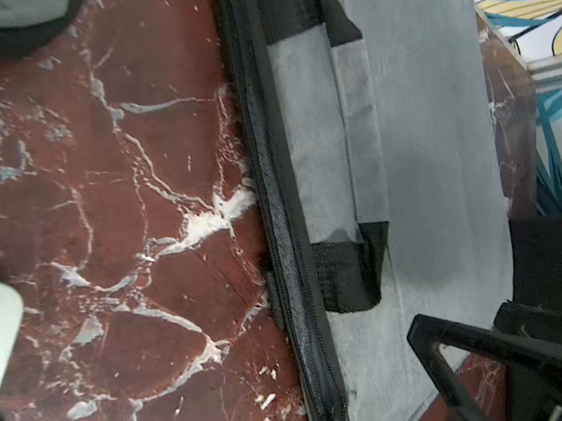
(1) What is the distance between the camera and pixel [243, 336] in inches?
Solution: approx. 10 inches
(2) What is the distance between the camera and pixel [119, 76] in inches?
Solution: approx. 8 inches
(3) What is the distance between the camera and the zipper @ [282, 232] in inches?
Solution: approx. 10 inches
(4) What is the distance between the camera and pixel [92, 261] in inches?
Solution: approx. 8 inches
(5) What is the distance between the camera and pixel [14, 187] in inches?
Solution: approx. 7 inches
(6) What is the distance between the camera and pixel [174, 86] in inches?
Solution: approx. 9 inches
